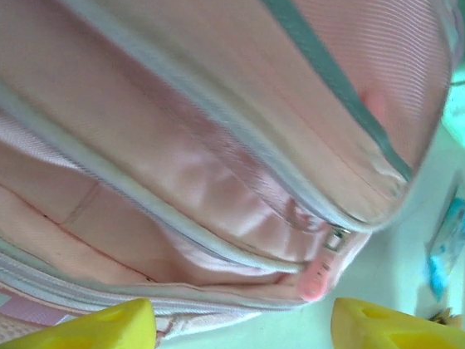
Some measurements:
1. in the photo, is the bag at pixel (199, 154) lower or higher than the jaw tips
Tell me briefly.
In the photo, the bag at pixel (199, 154) appears higher than the jaw tips.
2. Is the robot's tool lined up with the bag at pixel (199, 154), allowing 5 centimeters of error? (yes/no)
Yes
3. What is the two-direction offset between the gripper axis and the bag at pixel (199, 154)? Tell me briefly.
You'd move 1.7 centimeters left and 3.0 centimeters up.
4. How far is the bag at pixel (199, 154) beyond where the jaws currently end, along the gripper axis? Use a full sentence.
Along where the gripper points, the separation between its tips and the bag at pixel (199, 154) is 5.3 centimeters.
